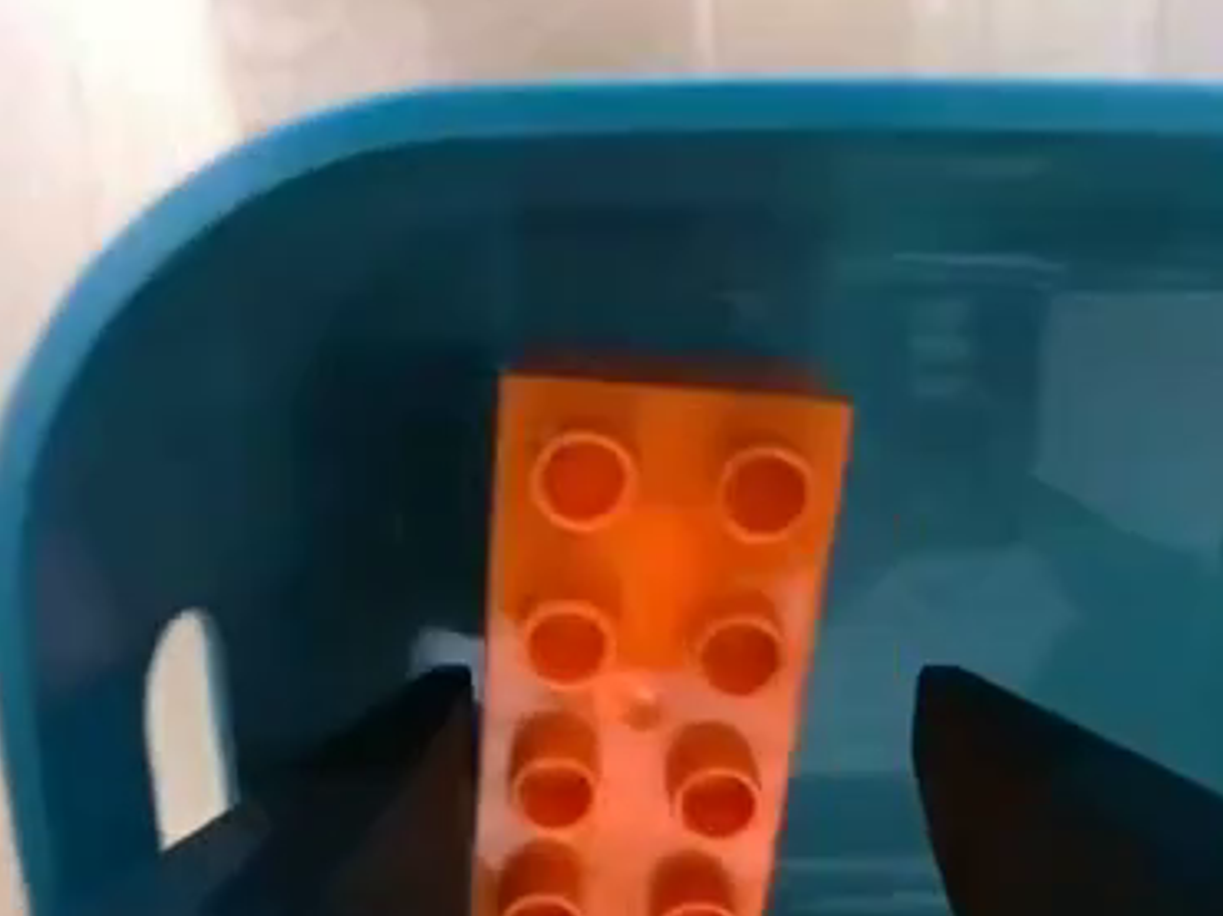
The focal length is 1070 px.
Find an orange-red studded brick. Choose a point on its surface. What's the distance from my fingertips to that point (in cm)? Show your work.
Where the fingertips would meet: pixel (685, 723), depth ~ 11.0 cm
Orange-red studded brick: pixel (657, 677), depth ~ 10.1 cm
Forward = object depth - fingertip depth = 10.1 - 11.0 = -0.9 cm
Right of the fingertips ~ -0.3 cm
Down from the fingertips ~ -0.6 cm
Total distance = sqrt(forward**2 + right**2 + down**2) = sqrt((-0.9)**2 + (-0.3)**2 + (-0.6)**2) = 1.1 cm
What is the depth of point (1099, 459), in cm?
13.7
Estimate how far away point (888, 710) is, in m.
0.144
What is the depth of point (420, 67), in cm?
11.2
